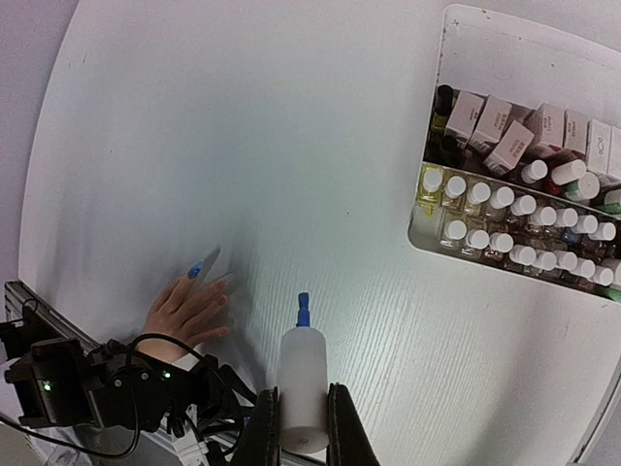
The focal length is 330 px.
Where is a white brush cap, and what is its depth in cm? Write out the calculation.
Pixel: (303, 364)
Opposite edges: (276, 374), (327, 372)
Size in the image = √((327 - 276)² + (374 - 372)²) = 51 px
Actual size ≈ 1.6 cm
Depth = focal length · actual size / size in the image = 330 · 1.6 / 51 = 10.4 cm
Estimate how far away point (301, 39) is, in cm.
36.5
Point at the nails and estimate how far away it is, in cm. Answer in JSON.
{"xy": [195, 273], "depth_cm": 36.5}
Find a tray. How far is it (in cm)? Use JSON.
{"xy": [514, 58], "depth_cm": 28.2}
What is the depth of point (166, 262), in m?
0.431
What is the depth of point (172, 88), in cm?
43.0
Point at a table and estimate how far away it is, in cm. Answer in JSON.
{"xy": [291, 146], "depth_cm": 37.0}
